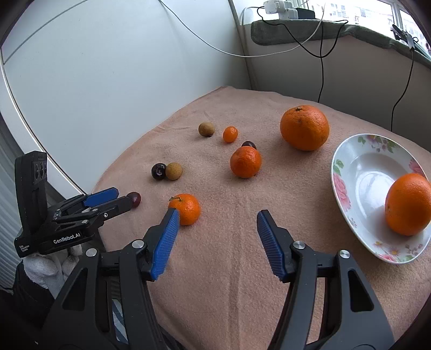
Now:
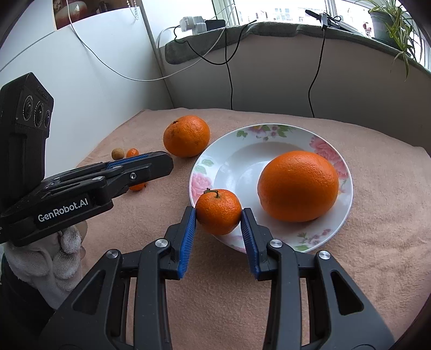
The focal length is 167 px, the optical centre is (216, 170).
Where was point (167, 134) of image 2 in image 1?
[291, 121]
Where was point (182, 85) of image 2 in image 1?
[267, 68]
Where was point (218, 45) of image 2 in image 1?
[315, 37]
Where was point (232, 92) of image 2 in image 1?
[322, 87]
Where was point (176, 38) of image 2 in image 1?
[263, 18]
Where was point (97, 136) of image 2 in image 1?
[172, 105]
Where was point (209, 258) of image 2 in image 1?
hidden
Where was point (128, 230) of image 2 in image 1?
[241, 228]
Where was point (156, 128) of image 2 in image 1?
[250, 108]
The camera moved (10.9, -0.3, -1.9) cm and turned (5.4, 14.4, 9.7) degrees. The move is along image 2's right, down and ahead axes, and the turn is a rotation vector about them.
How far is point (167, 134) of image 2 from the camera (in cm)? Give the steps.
In image 1: (291, 121)
Lens distortion: too large to triangulate
Depth ~ 23.7 cm
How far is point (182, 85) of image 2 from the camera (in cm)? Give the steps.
In image 1: (267, 68)
Lens distortion: too large to triangulate
Depth ~ 51.9 cm
